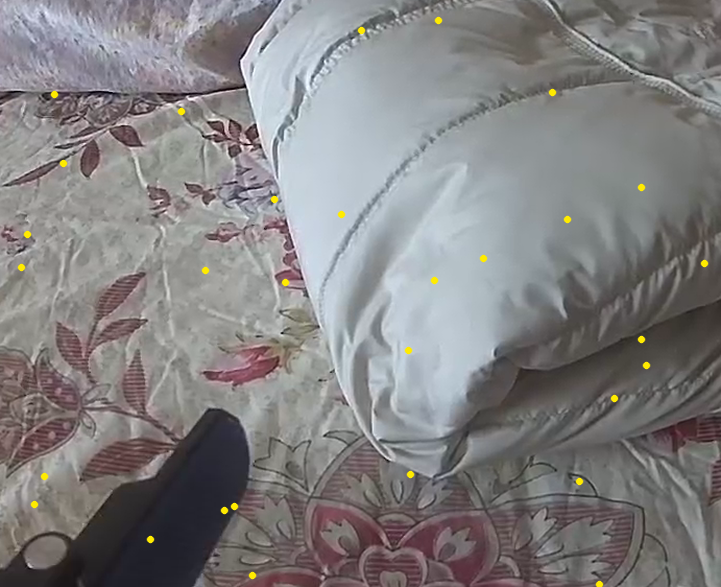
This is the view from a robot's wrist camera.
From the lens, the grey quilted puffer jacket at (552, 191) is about 21 centimeters away.
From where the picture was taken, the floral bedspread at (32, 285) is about 34 centimeters away.
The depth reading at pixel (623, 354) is 22 centimeters.
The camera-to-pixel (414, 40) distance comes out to 27 centimeters.
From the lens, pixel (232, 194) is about 38 centimeters away.
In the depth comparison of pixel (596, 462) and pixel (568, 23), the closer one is pixel (596, 462).
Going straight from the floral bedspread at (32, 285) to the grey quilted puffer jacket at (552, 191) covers 29 centimeters.
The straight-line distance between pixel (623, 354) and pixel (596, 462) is 5 centimeters.
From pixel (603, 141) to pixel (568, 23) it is 11 centimeters.
